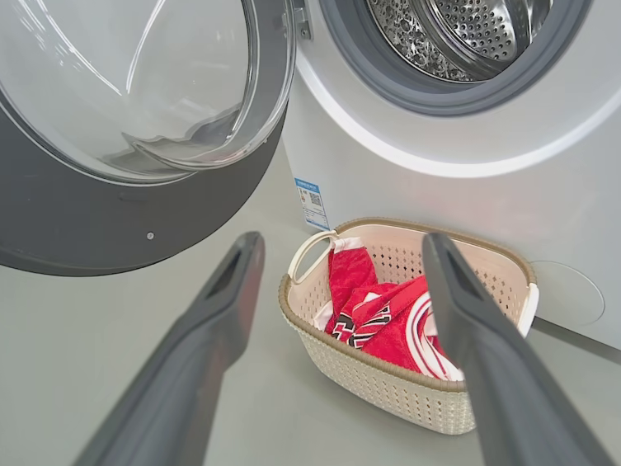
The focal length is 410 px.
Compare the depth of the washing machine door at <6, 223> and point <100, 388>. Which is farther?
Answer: point <100, 388>
